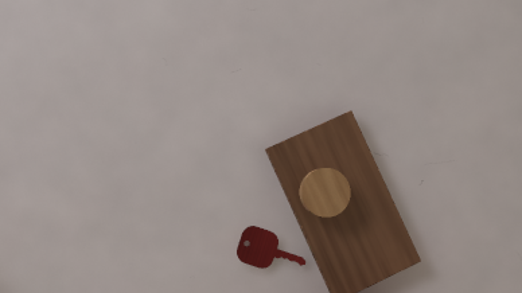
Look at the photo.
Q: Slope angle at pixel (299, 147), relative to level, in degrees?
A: 0
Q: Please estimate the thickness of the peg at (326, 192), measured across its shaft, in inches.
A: 1.3
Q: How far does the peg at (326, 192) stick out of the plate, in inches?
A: 0.5
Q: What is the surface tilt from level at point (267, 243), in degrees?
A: 0
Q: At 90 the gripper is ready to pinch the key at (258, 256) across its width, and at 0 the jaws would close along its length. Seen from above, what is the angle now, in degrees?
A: 20
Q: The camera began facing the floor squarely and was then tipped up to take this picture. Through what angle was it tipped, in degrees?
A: 6
